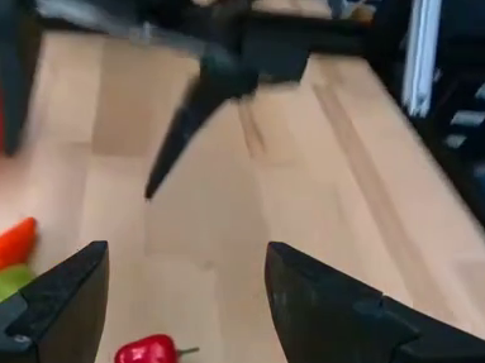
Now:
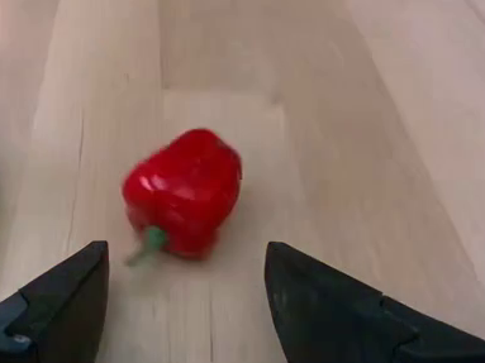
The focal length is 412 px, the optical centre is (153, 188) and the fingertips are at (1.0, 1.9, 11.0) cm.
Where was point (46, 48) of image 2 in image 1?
[79, 226]
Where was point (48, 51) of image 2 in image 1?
[81, 228]
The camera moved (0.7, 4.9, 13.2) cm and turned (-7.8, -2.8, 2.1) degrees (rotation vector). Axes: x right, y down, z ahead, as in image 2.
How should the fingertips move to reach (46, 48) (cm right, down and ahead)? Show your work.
In image 1: (79, 226)
Lens distortion: small
Without the rotation = (79, 226) rotated by (7.8, 2.8, -2.1) degrees = (100, 172)
Disparity in y = 172 - 48 = 124 px
Pixels from centre = 172 - 188 = -16 px
Depth = (focal length * move down - pixels from centre * move ahead) / disparity = (412 * 4.9 - (-16) * 13.2) / 124 = (2018.8 - (-211.2)) / 124 = 2230 / 124 = 18.0 cm
Right of the camera = (x - centre x) * depth / focal length = (46 - 153) * 18.0 / 412 = -4.7 cm
Down from the camera = (y - centre y) * depth / focal length = (48 - 188) * 18.0 / 412 = -6.1 cm
From the fingertips = (right, down, depth) - fingertips = (-4.7, -6.1, 18.0) - (1.0, 1.9, 11.0) = (-5.7, -8.0, 7.0) cm
Would closing now pinch that exact spot? no
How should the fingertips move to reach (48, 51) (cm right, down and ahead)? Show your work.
In image 1: (81, 228)
Lens distortion: small
Without the rotation = (81, 228) rotated by (7.8, 2.8, -2.1) degrees = (102, 174)
Disparity in y = 174 - 51 = 123 px
Pixels from centre = 174 - 188 = -14 px
Depth = (focal length * move down - pixels from centre * move ahead) / disparity = (412 * 4.9 - (-14) * 13.2) / 123 = (2018.8 - (-184.8)) / 123 = 2203.6 / 123 = 17.9 cm
Right of the camera = (x - centre x) * depth / focal length = (48 - 153) * 17.9 / 412 = -4.6 cm
Down from the camera = (y - centre y) * depth / focal length = (51 - 188) * 17.9 / 412 = -6.0 cm
From the fingertips = (right, down, depth) - fingertips = (-4.6, -6.0, 17.9) - (1.0, 1.9, 11.0) = (-5.6, -7.9, 6.9) cm
Would closing now pinch that exact spot? no
